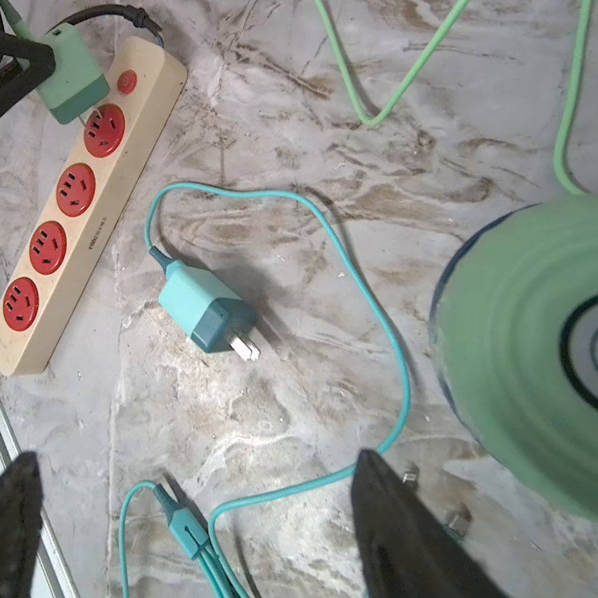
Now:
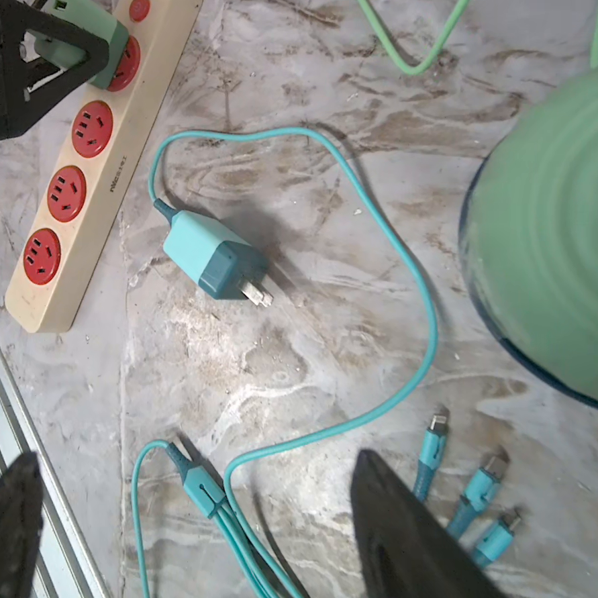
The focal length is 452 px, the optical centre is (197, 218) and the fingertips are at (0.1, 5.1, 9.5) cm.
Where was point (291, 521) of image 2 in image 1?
[270, 565]
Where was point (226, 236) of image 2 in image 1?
[218, 292]
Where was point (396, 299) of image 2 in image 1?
[374, 360]
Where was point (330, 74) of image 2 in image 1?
[319, 142]
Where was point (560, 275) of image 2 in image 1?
[506, 382]
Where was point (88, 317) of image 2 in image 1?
[78, 355]
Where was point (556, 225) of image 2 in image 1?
[506, 341]
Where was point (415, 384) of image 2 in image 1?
[391, 441]
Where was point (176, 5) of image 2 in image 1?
[162, 83]
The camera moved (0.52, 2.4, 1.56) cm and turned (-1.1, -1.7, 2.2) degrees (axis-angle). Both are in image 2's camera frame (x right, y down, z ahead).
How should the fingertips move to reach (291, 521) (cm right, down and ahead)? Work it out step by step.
In image 1: (270, 565)
Lens distortion: small, but non-square pixels can throw off triangulation
Depth ~ 22.9 cm
Right of the camera ~ 4.8 cm
Down from the camera ~ 14.4 cm
From the fingertips = (right, down, depth) - fingertips = (4.8, 14.4, 22.9) - (0.1, 5.1, 9.5) = (4.7, 9.3, 13.4) cm
Would closing now pinch that exact spot? no
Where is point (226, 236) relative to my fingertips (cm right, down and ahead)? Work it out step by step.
In image 1: (218, 292)
Lens distortion: small, but non-square pixels can throw off triangulation
Depth ~ 24.1 cm
Right of the camera = (x - centre x) * depth / focal length = (226 - 197) * 24.1 / 452 = 1.5 cm
Down from the camera = (y - centre y) * depth / focal length = (236 - 218) * 24.1 / 452 = 1.0 cm
From the fingertips = (right, down, depth) - fingertips = (1.5, 1.0, 24.1) - (0.1, 5.1, 9.5) = (1.4, -4.1, 14.6) cm
Would closing now pinch that exact spot? no
